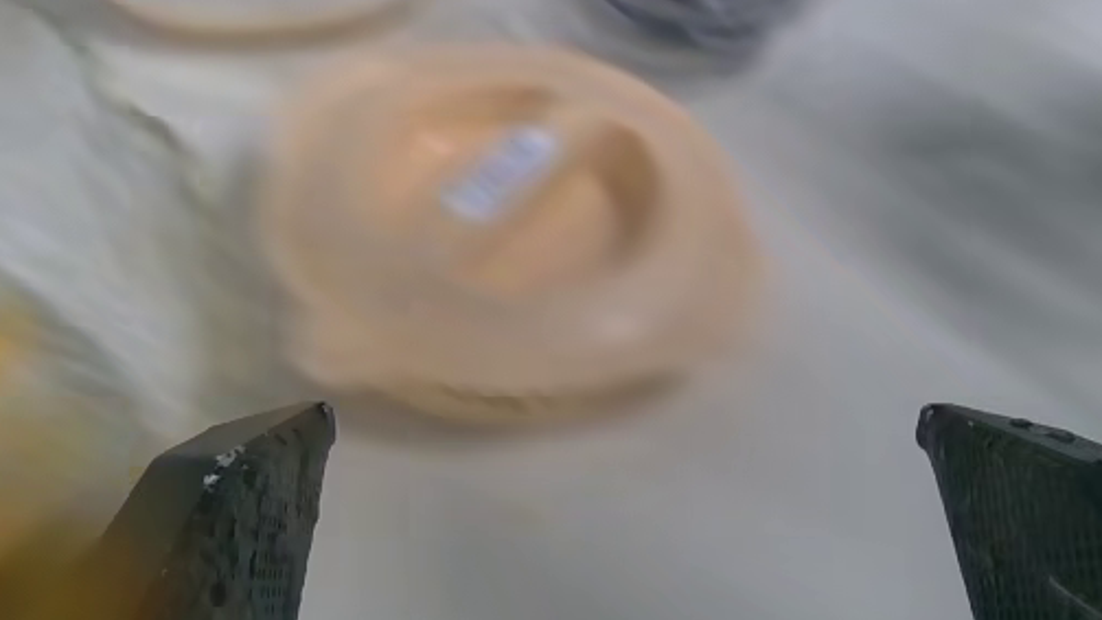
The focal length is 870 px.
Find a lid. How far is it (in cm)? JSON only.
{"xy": [498, 217], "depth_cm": 23.9}
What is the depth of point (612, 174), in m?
0.243
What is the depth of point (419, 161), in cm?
24.9
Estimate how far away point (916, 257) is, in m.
0.259
